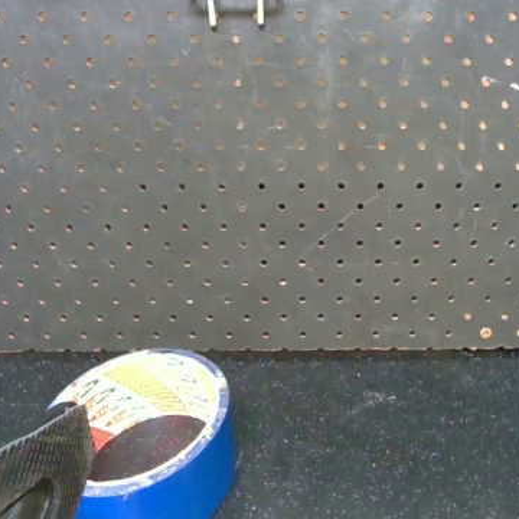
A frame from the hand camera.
Where is the pegboard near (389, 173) left-right relative to the gripper fingers, and how far, in centimetres? No need to be exact. Tell me briefly.

Best guess: 4 centimeters to the right.

What's the forward offset of the tape roll from the fingertips along the tool axis, in centimetres? No need to be exact. Tell me briefly.

Roughly 12 centimeters ahead of the tips.

Tell me whether the tape roll is left or right of the end effector. Tell me briefly.

Left, I think.

